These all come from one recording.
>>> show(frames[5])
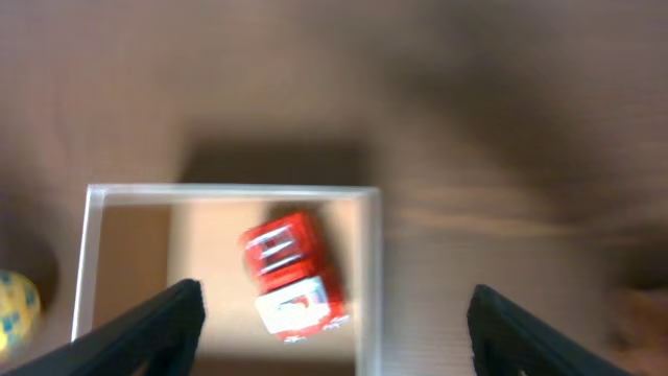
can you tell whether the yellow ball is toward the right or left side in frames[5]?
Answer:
left
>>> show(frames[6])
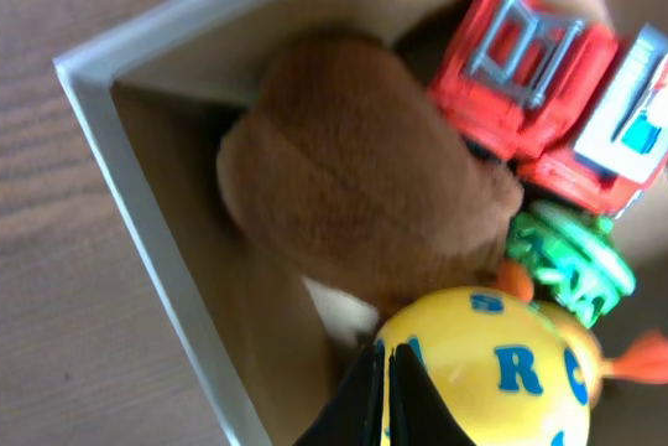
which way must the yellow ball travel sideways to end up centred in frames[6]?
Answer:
left
